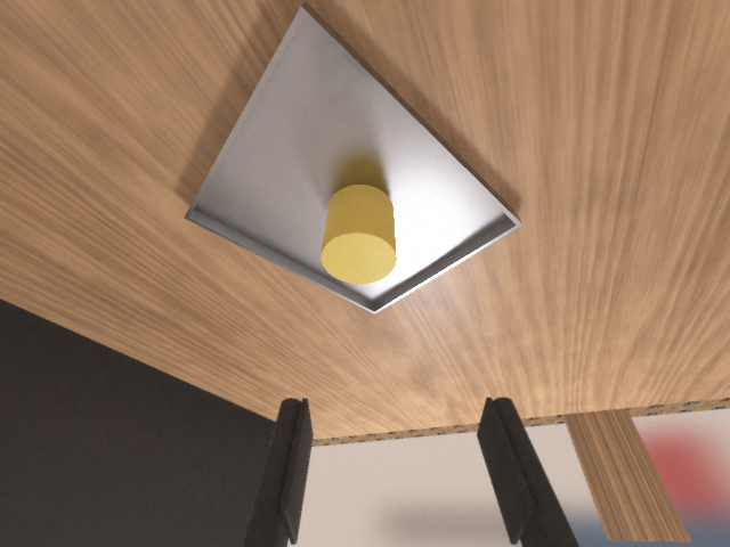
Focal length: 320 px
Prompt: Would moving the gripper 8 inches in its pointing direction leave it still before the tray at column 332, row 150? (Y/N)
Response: N.

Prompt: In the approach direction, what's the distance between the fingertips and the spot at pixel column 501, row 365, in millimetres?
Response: 262 millimetres.

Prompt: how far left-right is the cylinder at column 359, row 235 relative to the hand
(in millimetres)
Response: 16 millimetres to the left.

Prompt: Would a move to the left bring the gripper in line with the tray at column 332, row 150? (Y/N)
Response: Y.

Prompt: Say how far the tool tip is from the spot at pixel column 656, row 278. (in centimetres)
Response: 34.0 centimetres.

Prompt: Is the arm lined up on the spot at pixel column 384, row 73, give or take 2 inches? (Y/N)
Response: N.

